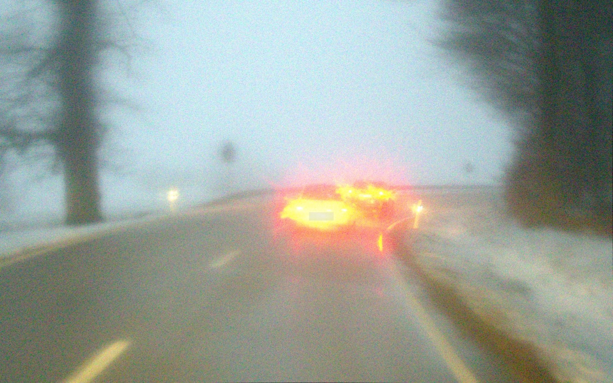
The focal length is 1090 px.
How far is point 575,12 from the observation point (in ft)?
80.5

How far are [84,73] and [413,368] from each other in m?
30.0

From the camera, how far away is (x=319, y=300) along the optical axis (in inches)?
551

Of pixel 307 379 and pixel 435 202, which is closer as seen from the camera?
pixel 307 379

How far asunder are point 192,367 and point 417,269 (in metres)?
10.8

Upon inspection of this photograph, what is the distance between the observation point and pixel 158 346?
9.88 m

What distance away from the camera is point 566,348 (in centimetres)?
1047

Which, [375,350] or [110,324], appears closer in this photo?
[375,350]

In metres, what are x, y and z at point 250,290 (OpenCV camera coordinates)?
(-0.72, 1.37, 14.69)

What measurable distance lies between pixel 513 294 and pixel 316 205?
13880mm

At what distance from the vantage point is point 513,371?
916cm

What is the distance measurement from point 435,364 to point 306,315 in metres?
3.24

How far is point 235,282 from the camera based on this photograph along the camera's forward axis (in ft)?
51.5

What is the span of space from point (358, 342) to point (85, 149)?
28.0 m

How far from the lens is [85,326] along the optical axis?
11098mm

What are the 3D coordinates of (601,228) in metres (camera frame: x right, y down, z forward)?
(6.70, 0.91, 24.64)

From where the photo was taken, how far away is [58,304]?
12704 millimetres

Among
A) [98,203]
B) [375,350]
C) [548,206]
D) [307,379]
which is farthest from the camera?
[98,203]

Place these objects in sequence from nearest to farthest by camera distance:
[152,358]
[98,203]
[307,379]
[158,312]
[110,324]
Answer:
[307,379] → [152,358] → [110,324] → [158,312] → [98,203]

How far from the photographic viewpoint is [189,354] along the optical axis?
9523 mm

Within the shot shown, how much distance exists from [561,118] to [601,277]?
1424cm

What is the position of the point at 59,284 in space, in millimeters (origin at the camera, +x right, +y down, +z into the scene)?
(-3243, 1272, 14470)

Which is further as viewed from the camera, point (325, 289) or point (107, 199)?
point (107, 199)
